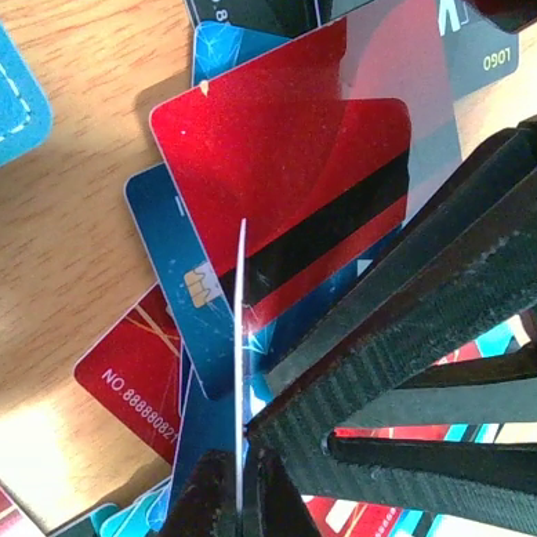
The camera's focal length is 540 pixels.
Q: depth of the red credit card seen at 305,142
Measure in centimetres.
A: Approx. 12.1 centimetres.
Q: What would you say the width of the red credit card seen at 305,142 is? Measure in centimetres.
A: Approx. 5.3 centimetres.
